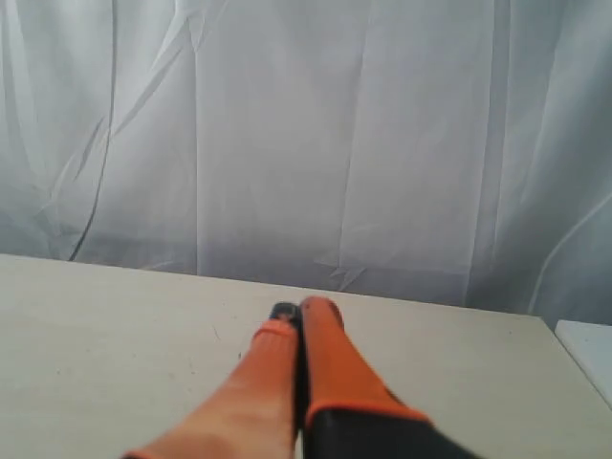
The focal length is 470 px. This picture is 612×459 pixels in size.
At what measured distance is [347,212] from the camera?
771mm

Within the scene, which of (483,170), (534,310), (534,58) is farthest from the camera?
(534,310)

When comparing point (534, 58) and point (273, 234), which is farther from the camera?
point (273, 234)

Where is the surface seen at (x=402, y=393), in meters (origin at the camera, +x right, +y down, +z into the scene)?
(0.112, 0.214, 0.548)

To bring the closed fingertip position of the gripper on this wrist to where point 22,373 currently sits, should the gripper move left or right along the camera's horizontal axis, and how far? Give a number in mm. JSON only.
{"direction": "left", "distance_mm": 311}

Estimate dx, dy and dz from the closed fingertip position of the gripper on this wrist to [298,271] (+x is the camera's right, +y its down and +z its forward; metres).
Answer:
(-0.011, 0.078, 0.700)

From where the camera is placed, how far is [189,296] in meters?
0.700

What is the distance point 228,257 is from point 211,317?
7.11 inches

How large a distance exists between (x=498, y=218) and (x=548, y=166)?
105 millimetres

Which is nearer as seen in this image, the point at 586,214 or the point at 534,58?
the point at 534,58

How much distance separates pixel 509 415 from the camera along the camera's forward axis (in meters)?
0.530

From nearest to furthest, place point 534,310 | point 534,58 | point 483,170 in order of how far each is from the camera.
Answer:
point 534,58 < point 483,170 < point 534,310

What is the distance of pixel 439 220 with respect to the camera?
76.2 cm

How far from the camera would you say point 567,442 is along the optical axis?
1.641 feet

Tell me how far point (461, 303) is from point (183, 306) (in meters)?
0.466

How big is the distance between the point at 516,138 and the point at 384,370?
387 millimetres

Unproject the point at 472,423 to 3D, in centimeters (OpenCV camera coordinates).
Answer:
(18.1, 23.3, 51.5)

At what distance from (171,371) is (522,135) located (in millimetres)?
575

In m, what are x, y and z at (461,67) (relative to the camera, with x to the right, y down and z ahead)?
(0.217, -0.196, 0.661)

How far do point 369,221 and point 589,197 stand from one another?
333 millimetres

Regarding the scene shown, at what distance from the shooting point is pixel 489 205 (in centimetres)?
74.4

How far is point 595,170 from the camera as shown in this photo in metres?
0.706

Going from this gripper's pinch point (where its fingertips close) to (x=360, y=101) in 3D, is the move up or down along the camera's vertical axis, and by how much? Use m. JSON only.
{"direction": "up", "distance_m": 0.188}

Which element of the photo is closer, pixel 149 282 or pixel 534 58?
pixel 534 58

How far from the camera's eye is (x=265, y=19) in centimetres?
65.5

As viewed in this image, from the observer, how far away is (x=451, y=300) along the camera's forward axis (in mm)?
817

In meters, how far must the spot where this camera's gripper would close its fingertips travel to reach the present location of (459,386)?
0.517
